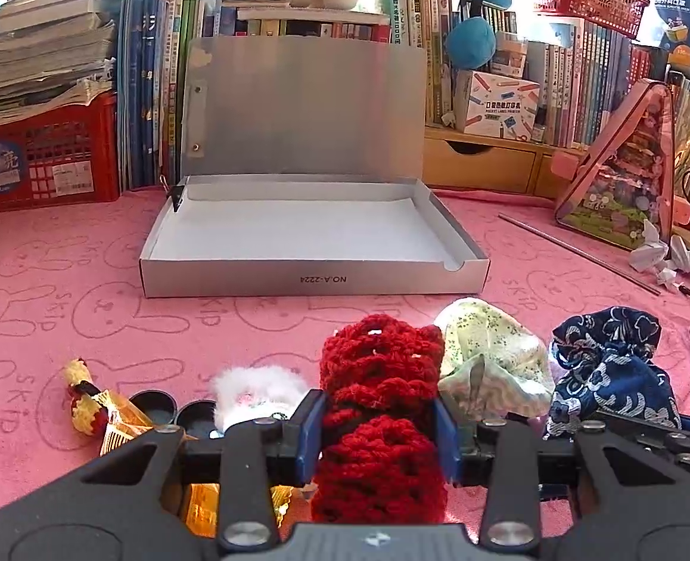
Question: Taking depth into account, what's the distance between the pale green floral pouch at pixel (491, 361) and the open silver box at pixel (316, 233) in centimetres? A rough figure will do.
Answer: From the pale green floral pouch at pixel (491, 361) to the open silver box at pixel (316, 233) it is 28 centimetres.

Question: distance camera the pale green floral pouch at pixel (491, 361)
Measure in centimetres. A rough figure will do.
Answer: Measured from the camera, the pale green floral pouch at pixel (491, 361) is 22 centimetres away.

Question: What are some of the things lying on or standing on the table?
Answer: An open box, small cloth pouches, a fluffy white item and a shiny orange wrapper

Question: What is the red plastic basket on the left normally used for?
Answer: Holding and storing things

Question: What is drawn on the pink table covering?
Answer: Rabbit outlines and the word SKIP

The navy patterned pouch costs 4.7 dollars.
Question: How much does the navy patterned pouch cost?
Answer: 4.7 dollars

